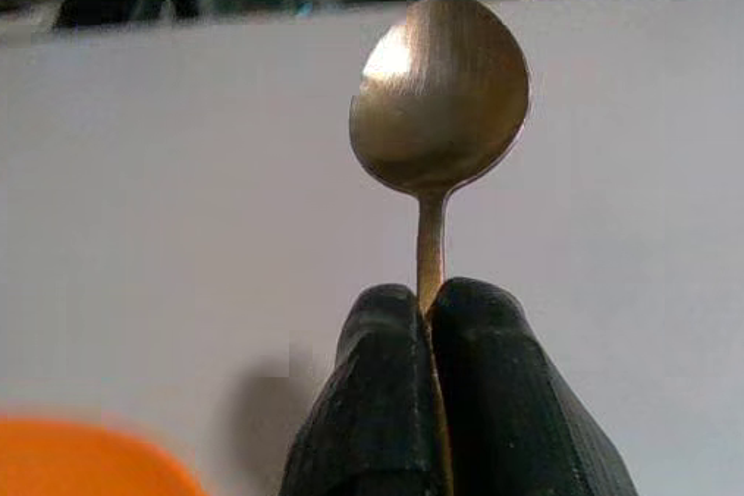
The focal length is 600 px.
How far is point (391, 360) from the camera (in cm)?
7.2
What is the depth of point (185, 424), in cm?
17.2
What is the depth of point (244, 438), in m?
0.168
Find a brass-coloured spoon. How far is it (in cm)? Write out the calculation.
Location: (438, 99)
Edge pixels: (351, 106), (483, 174)
Apparent size = sqrt((483 - 351)^2 + (174 - 106)^2) = 148 px
Actual size ≈ 3.4 cm
Distance from the camera = focal length * actual size / apparent size = 600 * 3.4 / 148 = 13.8 cm
